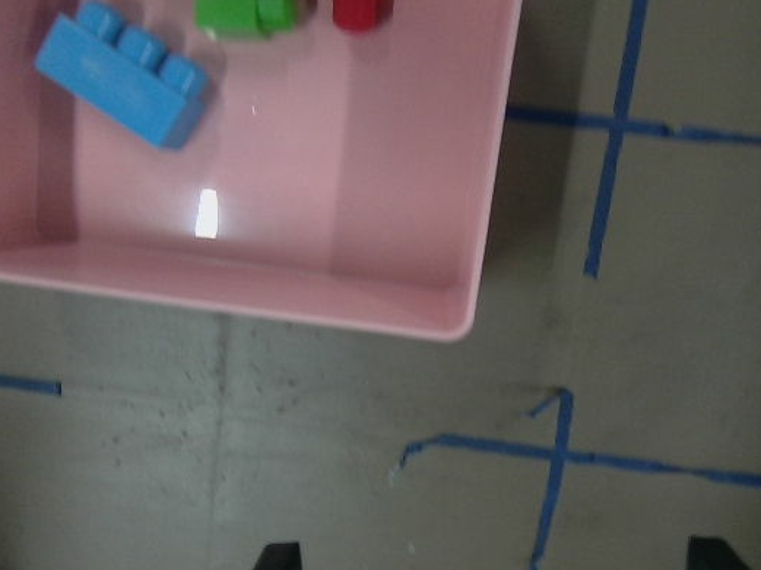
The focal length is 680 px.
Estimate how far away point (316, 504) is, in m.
0.508
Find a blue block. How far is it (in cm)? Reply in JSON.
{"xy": [111, 65], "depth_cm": 42.2}
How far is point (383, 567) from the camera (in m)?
0.517
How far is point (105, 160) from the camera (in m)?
0.463
